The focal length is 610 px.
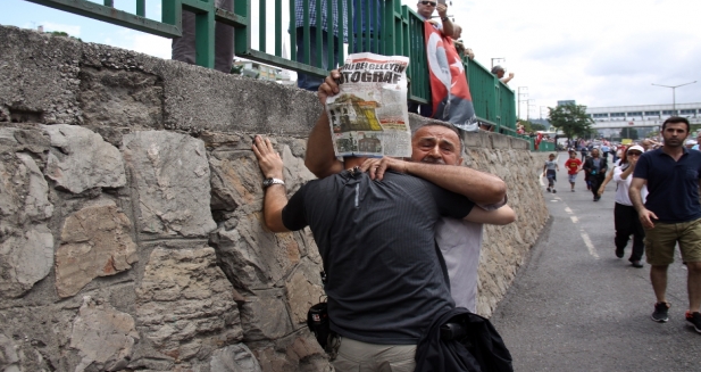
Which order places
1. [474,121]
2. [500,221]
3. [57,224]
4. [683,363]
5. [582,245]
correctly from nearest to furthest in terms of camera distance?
1. [57,224]
2. [500,221]
3. [683,363]
4. [474,121]
5. [582,245]

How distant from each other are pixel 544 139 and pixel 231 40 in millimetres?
44755

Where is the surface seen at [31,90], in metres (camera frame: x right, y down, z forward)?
(-1.01, -0.30, 1.94)

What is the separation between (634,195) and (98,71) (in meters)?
4.96

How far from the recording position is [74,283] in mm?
2009

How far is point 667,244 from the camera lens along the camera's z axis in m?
5.48

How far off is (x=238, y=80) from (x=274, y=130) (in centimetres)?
37

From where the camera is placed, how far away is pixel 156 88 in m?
2.39

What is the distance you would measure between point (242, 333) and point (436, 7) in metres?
4.61

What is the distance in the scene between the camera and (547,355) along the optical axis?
483 centimetres

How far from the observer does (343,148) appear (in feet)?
9.09

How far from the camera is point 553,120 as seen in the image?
259 feet

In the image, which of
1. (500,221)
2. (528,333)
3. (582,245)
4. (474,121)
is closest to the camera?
(500,221)

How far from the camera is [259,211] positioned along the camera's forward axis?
9.21 feet

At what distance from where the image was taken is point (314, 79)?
13.7 feet

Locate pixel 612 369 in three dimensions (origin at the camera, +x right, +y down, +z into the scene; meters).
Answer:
(1.92, 1.34, 4.47)

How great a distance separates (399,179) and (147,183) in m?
0.94

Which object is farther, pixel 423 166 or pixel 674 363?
pixel 674 363

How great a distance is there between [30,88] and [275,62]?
1.58 metres

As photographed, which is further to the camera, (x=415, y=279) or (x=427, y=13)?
(x=427, y=13)

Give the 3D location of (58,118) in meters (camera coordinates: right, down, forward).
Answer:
(-0.97, -0.22, 2.04)

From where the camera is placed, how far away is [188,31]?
3.45 meters

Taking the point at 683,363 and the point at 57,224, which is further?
the point at 683,363
